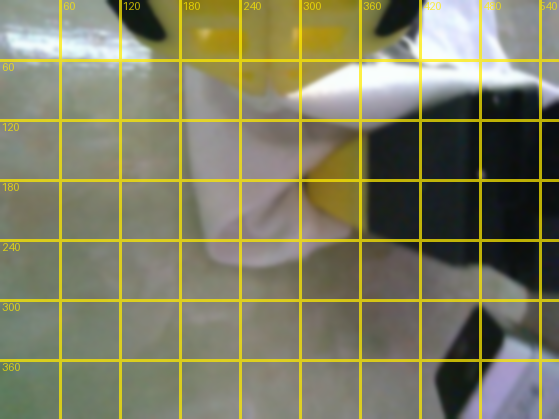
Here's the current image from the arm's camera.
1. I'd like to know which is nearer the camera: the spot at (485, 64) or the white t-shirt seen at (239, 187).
The white t-shirt seen at (239, 187)
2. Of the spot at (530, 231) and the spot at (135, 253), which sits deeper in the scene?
The spot at (135, 253)
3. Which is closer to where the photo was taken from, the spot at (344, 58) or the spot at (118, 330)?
The spot at (344, 58)
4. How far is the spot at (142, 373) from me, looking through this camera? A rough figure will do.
About 12 centimetres
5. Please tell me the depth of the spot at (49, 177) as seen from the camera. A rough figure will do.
About 11 centimetres
